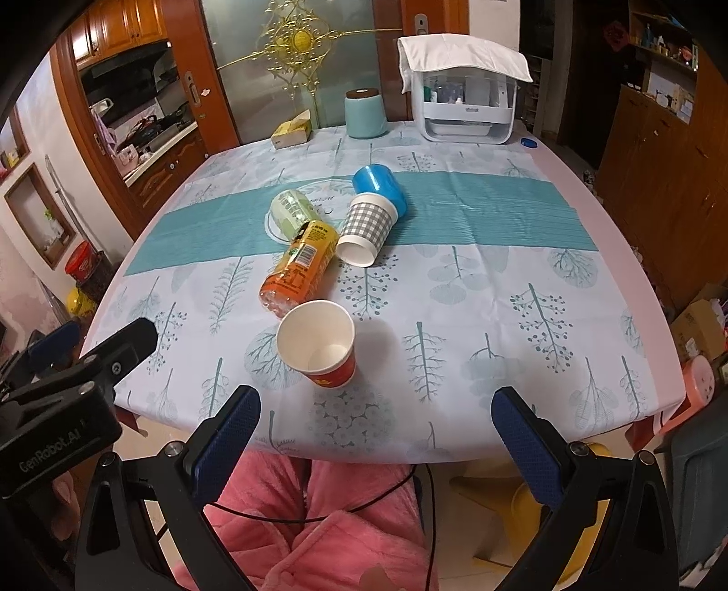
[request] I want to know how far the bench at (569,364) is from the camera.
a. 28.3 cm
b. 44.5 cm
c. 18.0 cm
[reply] a
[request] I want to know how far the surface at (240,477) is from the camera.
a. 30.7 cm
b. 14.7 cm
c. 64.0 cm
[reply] a
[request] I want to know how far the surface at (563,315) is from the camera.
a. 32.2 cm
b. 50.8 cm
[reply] a
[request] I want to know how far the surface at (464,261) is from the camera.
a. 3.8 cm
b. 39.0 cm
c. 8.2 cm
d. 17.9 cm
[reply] b
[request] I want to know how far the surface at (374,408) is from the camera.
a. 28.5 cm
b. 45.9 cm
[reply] a
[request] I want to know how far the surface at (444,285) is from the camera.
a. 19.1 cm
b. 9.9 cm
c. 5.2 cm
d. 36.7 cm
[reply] d
